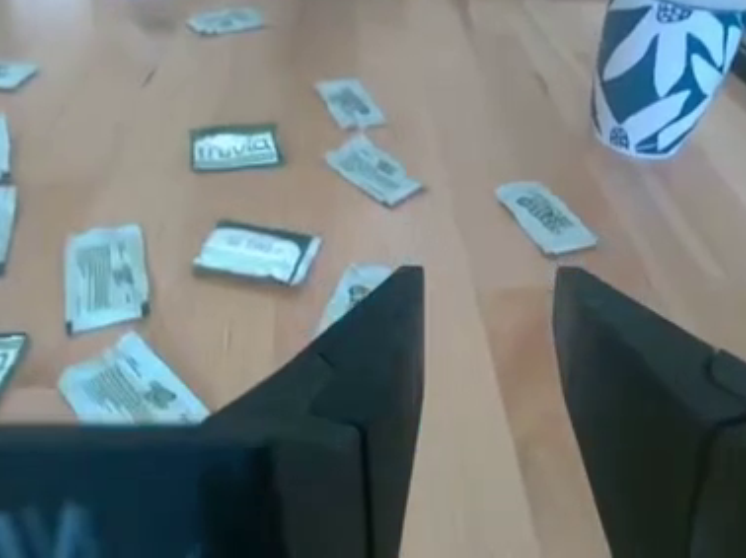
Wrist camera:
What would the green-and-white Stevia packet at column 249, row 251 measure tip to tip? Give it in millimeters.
52 millimetres

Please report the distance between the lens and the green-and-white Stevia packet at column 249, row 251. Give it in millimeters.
309 millimetres

